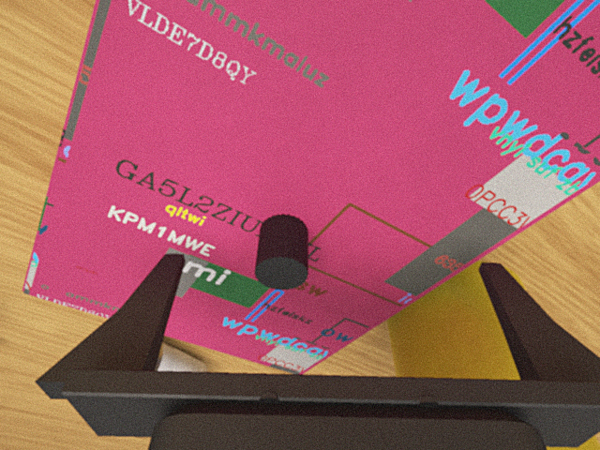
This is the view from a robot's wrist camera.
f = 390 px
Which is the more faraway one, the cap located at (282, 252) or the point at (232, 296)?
the point at (232, 296)
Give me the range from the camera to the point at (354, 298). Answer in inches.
6.8 in
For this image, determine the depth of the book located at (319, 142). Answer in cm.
11.5 cm
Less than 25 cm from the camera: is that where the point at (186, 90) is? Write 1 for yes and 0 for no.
1
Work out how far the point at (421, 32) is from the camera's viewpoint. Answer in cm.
9.3 cm
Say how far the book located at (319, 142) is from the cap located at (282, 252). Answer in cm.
3.6 cm
